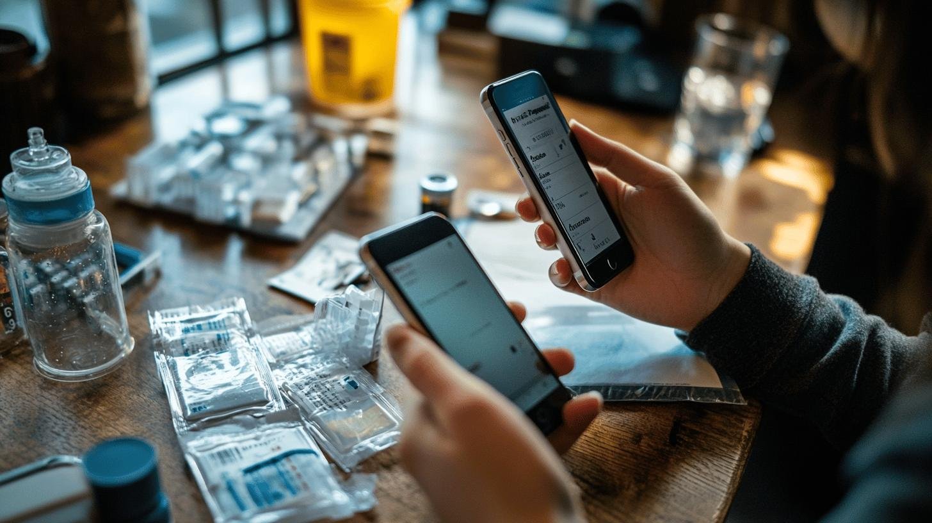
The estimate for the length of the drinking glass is 148 mm.
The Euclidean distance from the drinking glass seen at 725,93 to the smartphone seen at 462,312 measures 510 mm.
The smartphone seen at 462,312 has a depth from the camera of 508 mm.
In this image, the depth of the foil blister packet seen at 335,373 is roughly 551 mm.
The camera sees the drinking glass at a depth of 913 mm.
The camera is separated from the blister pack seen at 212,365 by 541 mm.
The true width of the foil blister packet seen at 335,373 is 58 mm.
